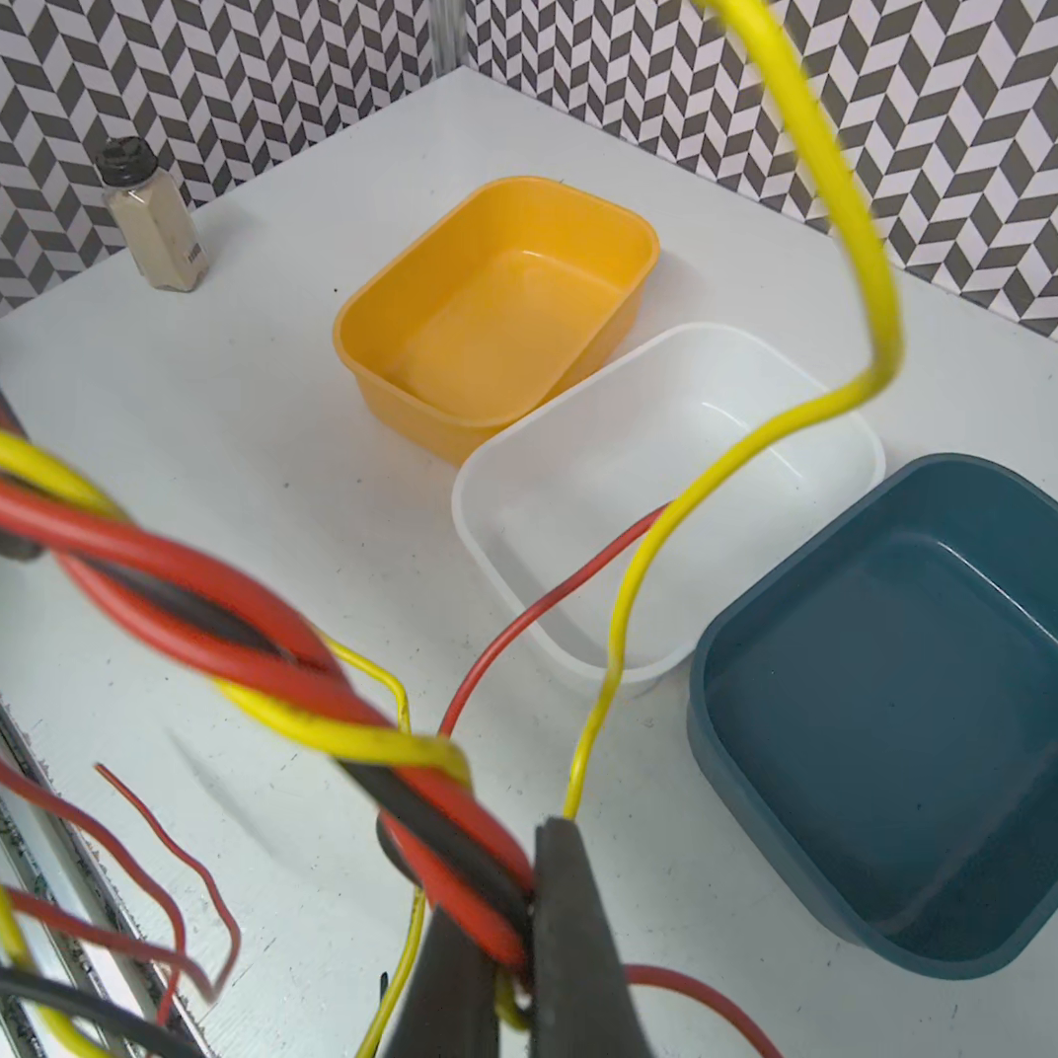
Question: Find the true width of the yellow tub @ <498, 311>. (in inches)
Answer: 10.2 in.

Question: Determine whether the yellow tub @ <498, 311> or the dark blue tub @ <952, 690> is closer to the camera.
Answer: The dark blue tub.

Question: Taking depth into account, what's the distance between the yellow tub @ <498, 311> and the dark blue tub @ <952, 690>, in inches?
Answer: 16.8 in.

